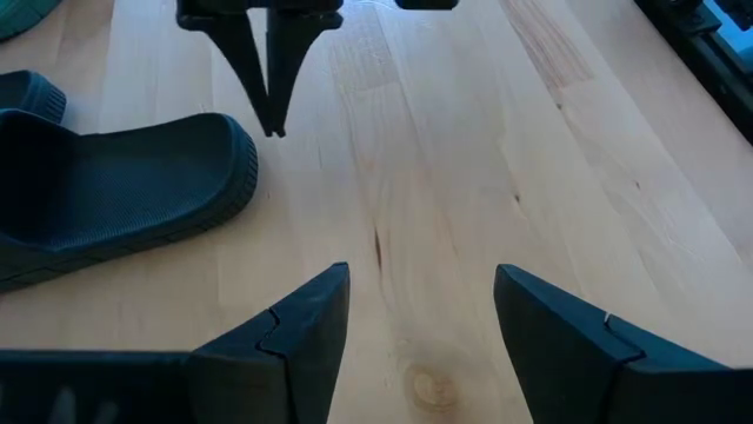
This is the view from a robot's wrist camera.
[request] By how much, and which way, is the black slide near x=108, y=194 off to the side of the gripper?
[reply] 0.189 m to the left
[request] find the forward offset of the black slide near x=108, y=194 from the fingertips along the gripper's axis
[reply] 0.141 m
